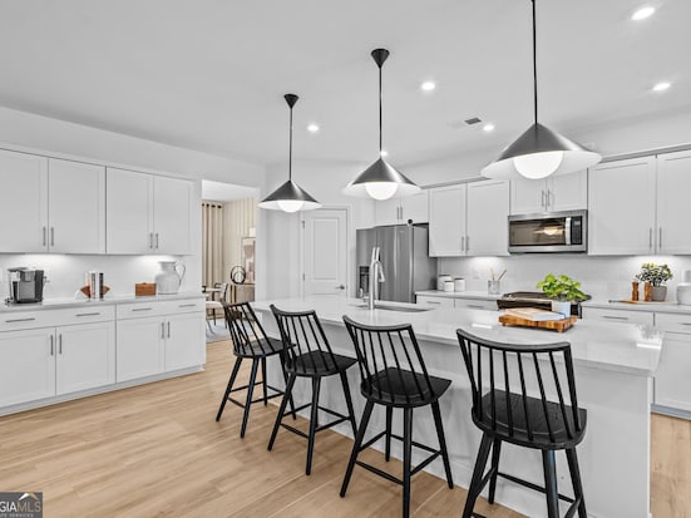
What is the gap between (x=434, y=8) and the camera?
2.20 metres

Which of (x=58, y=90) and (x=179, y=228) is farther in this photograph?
(x=179, y=228)

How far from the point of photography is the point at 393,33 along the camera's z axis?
8.06 ft

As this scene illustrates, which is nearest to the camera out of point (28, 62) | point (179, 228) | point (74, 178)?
point (28, 62)

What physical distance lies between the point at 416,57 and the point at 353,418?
255 centimetres

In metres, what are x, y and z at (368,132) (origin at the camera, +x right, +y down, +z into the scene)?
(0.26, -1.41, 4.37)

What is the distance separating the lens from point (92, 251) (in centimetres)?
415

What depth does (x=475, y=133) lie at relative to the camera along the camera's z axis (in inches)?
169

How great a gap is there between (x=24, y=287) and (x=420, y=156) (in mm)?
4471

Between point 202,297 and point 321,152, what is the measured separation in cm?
236

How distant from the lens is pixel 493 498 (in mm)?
2044

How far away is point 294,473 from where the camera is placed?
2.43 meters

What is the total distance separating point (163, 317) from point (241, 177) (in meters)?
2.29

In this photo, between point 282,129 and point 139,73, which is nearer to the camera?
point 139,73

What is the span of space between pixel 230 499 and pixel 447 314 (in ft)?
5.91

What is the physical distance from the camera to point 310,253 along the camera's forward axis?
5.68m

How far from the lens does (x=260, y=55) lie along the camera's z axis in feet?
9.13

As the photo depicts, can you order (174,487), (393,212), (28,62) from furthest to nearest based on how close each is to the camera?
1. (393,212)
2. (28,62)
3. (174,487)

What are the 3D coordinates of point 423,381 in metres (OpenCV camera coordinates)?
(0.43, 0.68, 2.14)

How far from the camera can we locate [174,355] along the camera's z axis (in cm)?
447

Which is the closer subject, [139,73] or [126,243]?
[139,73]

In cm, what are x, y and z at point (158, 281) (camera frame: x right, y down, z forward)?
(-217, 26, 471)

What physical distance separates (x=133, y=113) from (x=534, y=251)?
434cm
